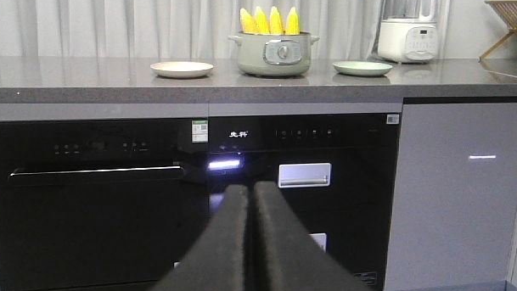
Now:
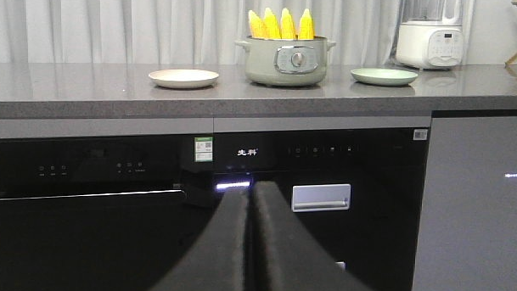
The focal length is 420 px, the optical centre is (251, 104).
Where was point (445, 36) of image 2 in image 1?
[421, 32]
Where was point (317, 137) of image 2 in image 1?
[300, 120]
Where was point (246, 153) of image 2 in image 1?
[237, 135]
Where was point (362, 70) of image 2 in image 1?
[343, 63]
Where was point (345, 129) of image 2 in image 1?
[325, 114]
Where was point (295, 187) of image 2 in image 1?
[280, 166]
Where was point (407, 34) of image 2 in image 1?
[386, 30]
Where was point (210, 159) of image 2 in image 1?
[205, 140]
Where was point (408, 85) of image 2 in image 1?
[384, 75]
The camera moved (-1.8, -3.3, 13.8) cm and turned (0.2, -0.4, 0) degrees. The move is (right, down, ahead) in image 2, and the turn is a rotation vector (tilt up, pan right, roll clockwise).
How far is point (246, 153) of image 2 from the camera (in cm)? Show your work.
Same point in image 1: (237, 135)
Lens distortion: small
Without the rotation = (237, 135) rotated by (-0.2, 0.4, 0) degrees = (240, 136)
Shift in y = 136 - 153 = -17 px
Pixels from centre = 136 - 104 = 32 px
Depth = (focal length × move down - pixels from centre × move ahead) / shift = (420 × (-3.3) - 32 × 13.8) / (-17) = (-1386 - 441.6) / (-17) = -1827.6 / (-17) = 107.5 cm
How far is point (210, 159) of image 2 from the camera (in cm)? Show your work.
Same point in image 1: (205, 140)
Lens distortion: small
Without the rotation = (205, 140) rotated by (-0.2, 0.4, 0) degrees = (208, 141)
Shift in y = 141 - 159 = -18 px
Pixels from centre = 141 - 104 = 37 px
Depth = (focal length × move down - pixels from centre × move ahead) / shift = (420 × (-3.3) - 37 × 13.8) / (-18) = (-1386 - 510.6) / (-18) = -1896.6 / (-18) = 105.4 cm
